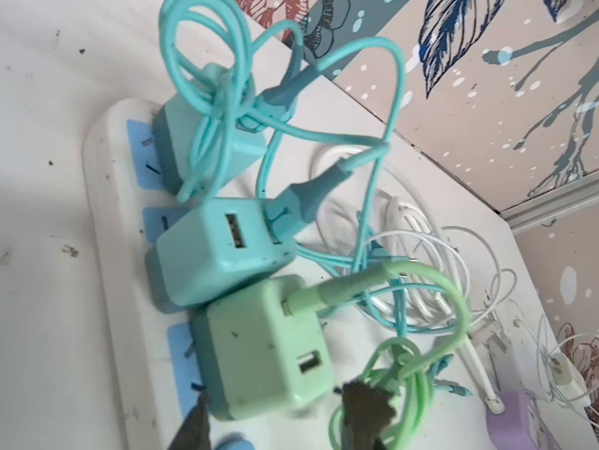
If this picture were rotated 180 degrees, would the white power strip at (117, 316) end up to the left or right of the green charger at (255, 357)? Right.
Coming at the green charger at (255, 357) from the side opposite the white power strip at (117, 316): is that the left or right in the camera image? Right.
